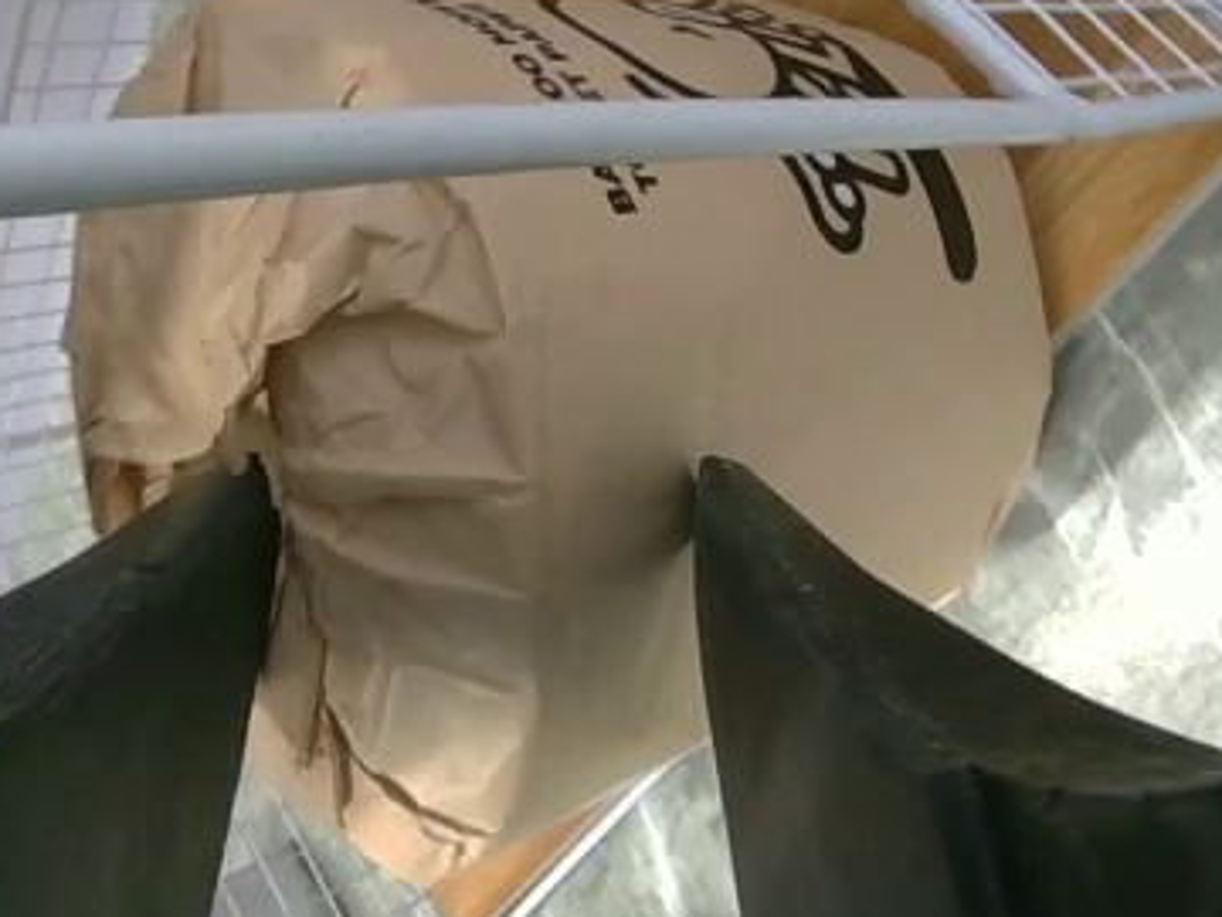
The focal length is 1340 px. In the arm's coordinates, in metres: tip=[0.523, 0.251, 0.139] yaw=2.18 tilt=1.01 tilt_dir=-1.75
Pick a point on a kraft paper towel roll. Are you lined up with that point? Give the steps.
Kraft paper towel roll: pixel (568, 307)
Spot straight below the gripper: (477, 498)
Offset right in the image ≈ 0.015 m
Offset up in the image ≈ 0.024 m
Image right, in the arm's axes = (cos(yaw), sin(yaw)) = (cos(2.18), sin(2.18)) = (-0.572, 0.820)
Image up, in the arm's axes = (-sin(yaw), cos(yaw)) = (-0.820, -0.572)
Move = offset right × image right + offset up × image up = 0.015 × (-0.572, 0.820) + 0.024 × (-0.820, -0.572) = (-0.028, -0.001) m
Target = tip + move = (0.523, 0.251) + (-0.028, -0.001) = (0.495, 0.250) m
Length of the move = √((-0.028)² + (-0.001)²) = 0.028 m
Lined up (within 0.02 m)? 0.028 ≥ 0.02, so no
